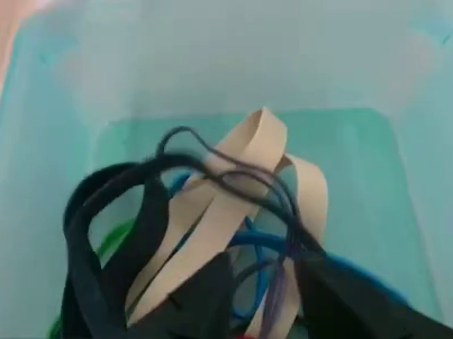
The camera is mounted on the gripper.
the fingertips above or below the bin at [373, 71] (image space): Below
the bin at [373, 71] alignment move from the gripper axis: Right by 7.1 cm / up by 5.4 cm
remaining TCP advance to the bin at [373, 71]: 12.3 cm
